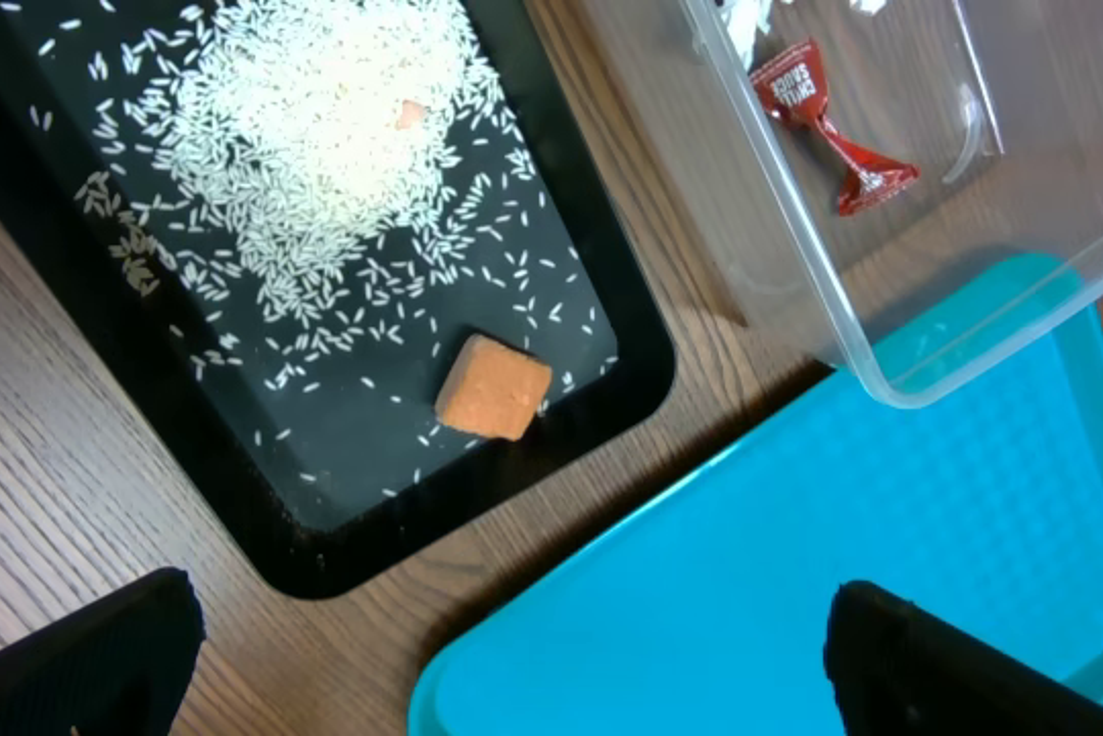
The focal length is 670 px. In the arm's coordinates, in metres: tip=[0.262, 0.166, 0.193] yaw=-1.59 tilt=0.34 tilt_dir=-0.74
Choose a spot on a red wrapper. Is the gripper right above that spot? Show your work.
Red wrapper: at (791, 84)
Spot straight below the gripper: (407, 355)
Gap right in the image ≈ 0.160 m
Gap up in the image ≈ 0.114 m
Image right, in the arm's axes = (cos(yaw), sin(yaw)) = (cos(-1.59), sin(-1.59)) = (-0.019, -1.000)
Image up, in the arm's axes = (-sin(yaw), cos(yaw)) = (1.000, -0.019)
Move = gap right × image right + gap up × image up = 0.160 × (-0.019, -1.000) + 0.114 × (1.000, -0.019) = (0.111, -0.162) m
Goal = tip + move = (0.262, 0.166) + (0.111, -0.162) = (0.373, 0.004) m
Distance to move = √(0.111² + (-0.162)²) = 0.196 m
Lined up (within 0.02 m)? 0.196 ≥ 0.02, so no
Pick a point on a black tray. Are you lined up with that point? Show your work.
Black tray: at (333, 497)
Spot straight below the gripper: (407, 355)
Gap right in the image ≈ -0.033 m
Gap up in the image ≈ -0.064 m
Image right, in the arm's axes = (cos(yaw), sin(yaw)) = (cos(-1.59), sin(-1.59)) = (-0.019, -1.000)
Image up, in the arm's axes = (-sin(yaw), cos(yaw)) = (1.000, -0.019)
Move = gap right × image right + gap up × image up = -0.033 × (-0.019, -1.000) + (-0.064) × (1.000, -0.019) = (-0.063, 0.034) m
Goal = tip + move = (0.262, 0.166) + (-0.063, 0.034) = (0.199, 0.200) m
Distance to move = √((-0.063)² + 0.034²) = 0.072 m
Lined up (within 0.02 m)? 0.072 ≥ 0.02, so no
